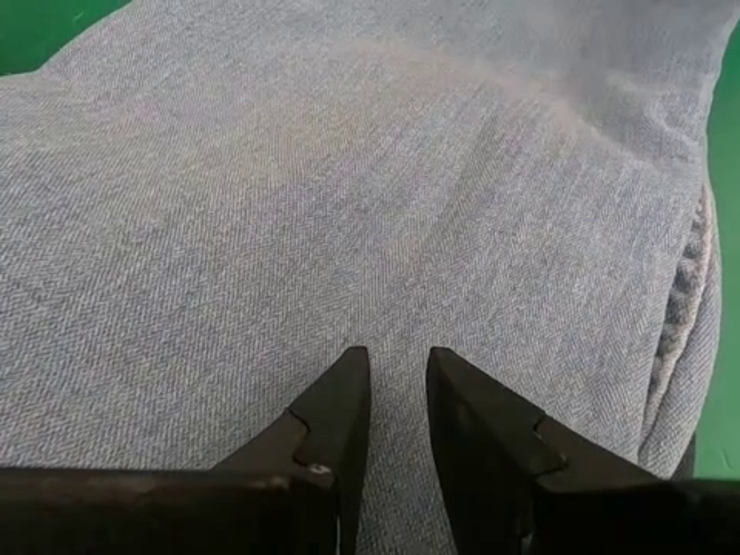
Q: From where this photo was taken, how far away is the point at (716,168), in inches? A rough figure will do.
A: About 10 in
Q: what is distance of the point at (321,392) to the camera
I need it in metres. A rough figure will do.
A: About 0.08 m
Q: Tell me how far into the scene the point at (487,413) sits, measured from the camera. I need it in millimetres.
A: About 74 mm
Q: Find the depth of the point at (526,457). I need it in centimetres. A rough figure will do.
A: About 6 cm
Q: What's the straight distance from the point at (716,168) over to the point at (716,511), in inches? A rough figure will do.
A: About 11 in
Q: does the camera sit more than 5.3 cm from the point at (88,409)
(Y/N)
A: Y
